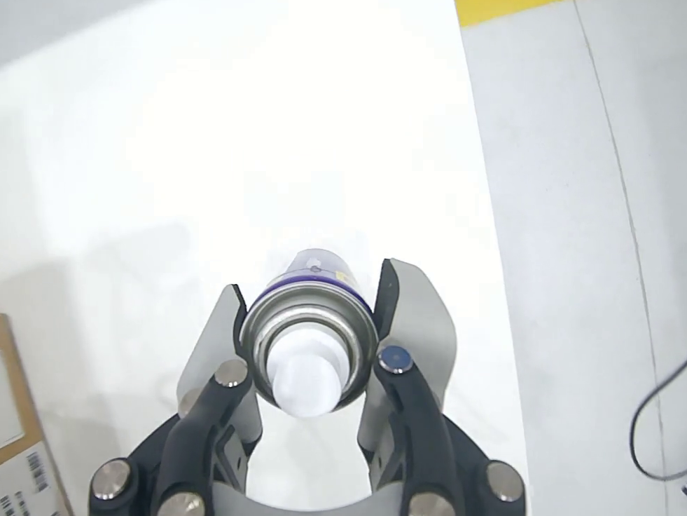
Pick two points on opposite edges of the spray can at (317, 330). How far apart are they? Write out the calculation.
True size ≈ 3.7 cm
Edges: (246, 352), (371, 314)
Size in the image = sqrt((371 - 246)^2 + (352 - 314)^2) = 131 px
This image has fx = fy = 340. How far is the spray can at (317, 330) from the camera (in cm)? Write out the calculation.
Depth = focal length * true size / size in the image = 340 * 3.7 / 131 = 9.6 cm
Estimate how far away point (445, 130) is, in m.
0.209
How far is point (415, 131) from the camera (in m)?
0.211
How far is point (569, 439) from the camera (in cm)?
75.2
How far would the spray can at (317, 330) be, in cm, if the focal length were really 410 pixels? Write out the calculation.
Depth = focal length * true size / size in the image = 410 * 3.7 / 131 = 11.6 cm
